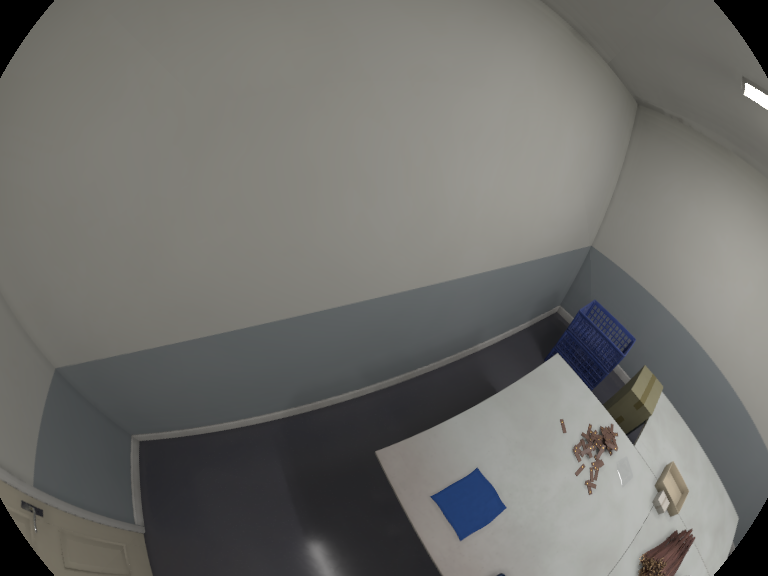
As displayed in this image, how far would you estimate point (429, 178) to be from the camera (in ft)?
3.41

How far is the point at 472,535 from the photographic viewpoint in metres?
0.67

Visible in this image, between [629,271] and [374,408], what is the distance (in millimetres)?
2852

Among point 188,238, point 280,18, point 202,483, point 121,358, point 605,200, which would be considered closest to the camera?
point 280,18

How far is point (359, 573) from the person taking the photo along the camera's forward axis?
900 mm

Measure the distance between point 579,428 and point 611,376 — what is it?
1894 millimetres

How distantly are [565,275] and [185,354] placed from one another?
3277mm

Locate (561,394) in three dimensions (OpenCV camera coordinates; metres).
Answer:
(1.023, 0.614, 1.195)

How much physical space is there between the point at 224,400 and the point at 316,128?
62.72 inches

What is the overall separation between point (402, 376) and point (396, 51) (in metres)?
2.05

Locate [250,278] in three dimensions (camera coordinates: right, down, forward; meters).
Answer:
(-0.541, -0.039, 0.976)

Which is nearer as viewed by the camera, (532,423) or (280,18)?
(280,18)

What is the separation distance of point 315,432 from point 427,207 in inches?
65.05

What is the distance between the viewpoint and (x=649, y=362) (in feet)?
5.63

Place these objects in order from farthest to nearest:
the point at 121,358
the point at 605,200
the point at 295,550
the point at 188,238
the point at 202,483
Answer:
the point at 605,200 > the point at 202,483 > the point at 295,550 > the point at 121,358 > the point at 188,238

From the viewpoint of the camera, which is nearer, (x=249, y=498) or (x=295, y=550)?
(x=295, y=550)

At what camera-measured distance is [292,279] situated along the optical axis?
3.510 feet

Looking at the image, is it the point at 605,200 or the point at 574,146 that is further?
the point at 605,200

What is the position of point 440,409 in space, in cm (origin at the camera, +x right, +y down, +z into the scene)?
(44.4, 95.6, 189.3)

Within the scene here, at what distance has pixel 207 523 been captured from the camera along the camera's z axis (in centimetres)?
95.2

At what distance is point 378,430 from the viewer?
173.0 centimetres

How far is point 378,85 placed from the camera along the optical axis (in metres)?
0.71

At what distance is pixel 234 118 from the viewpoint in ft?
1.97
